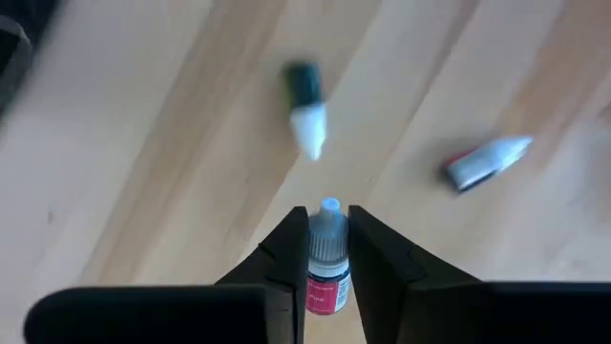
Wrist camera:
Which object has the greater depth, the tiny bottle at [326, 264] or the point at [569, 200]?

The point at [569, 200].

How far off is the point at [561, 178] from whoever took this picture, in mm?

185 mm.

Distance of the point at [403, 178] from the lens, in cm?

18 cm.

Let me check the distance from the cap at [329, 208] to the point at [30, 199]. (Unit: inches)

6 in.

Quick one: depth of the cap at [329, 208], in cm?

10 cm.

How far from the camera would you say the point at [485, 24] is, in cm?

17 cm.

